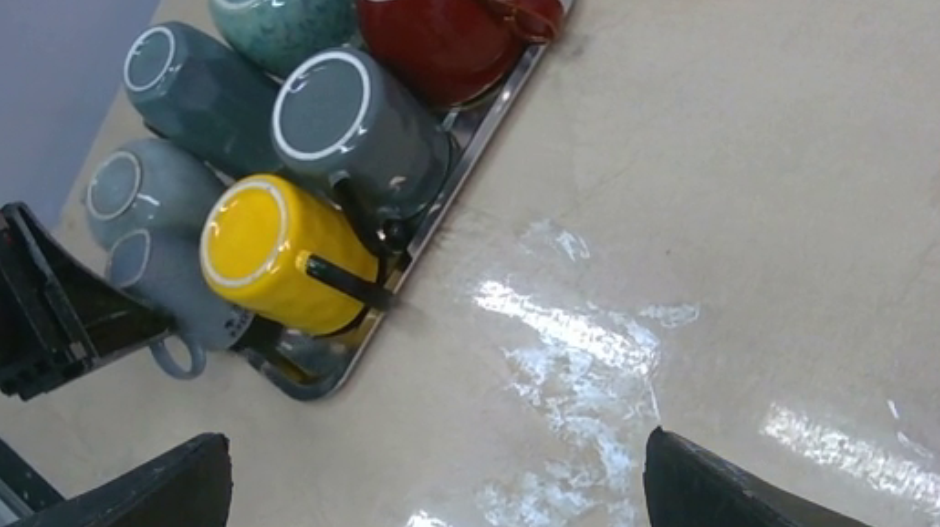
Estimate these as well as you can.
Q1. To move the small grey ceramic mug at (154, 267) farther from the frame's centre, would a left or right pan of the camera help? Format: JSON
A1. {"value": "right"}

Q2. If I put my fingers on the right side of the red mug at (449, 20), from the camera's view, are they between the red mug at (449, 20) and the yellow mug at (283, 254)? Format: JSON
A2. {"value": "no"}

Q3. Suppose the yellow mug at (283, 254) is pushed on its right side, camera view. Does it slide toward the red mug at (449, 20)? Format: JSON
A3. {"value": "no"}

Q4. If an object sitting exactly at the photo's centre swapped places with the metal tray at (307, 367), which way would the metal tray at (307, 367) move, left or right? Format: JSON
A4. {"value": "right"}

